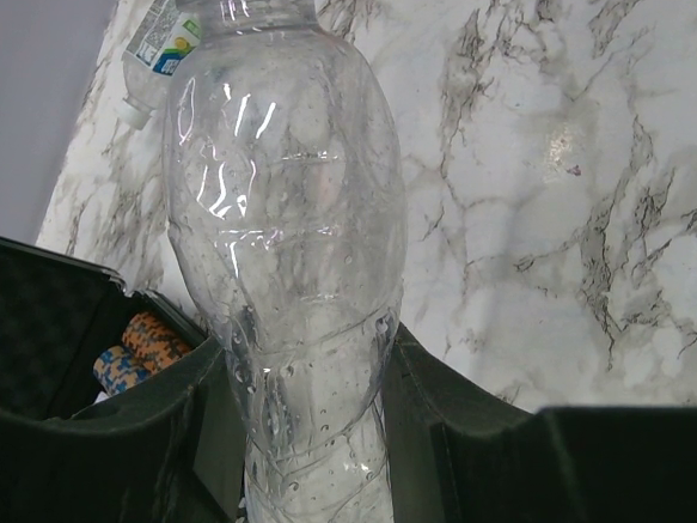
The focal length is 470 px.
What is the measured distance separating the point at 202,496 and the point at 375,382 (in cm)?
4.2

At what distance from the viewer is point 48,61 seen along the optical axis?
56.7 cm

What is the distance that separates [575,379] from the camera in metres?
0.28

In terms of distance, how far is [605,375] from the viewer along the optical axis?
10.97 inches

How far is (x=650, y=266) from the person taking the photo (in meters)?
0.28

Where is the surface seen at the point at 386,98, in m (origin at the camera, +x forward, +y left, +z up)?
(0.386, -0.031, 0.134)

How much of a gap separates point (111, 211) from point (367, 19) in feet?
1.14

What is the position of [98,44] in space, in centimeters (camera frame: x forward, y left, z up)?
(61.1, 33.1, 28.7)

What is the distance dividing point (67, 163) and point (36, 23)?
164mm

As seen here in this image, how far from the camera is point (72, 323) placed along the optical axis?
0.43 metres

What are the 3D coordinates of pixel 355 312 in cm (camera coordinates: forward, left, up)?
(9.6, -0.1, -1.0)

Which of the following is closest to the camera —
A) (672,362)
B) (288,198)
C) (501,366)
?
(288,198)

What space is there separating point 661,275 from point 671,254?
0.01m

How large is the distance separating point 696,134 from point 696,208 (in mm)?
46

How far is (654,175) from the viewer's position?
287 millimetres

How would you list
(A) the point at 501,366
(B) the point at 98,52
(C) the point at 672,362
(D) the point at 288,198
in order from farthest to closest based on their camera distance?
(B) the point at 98,52
(A) the point at 501,366
(C) the point at 672,362
(D) the point at 288,198

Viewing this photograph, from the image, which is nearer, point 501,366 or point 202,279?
point 202,279

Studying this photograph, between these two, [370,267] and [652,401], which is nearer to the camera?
[370,267]

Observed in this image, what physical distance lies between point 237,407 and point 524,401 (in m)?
0.24

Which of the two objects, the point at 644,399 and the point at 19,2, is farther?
the point at 19,2

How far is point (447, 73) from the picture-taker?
1.196ft

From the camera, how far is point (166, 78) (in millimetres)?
455

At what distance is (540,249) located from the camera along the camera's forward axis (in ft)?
1.01
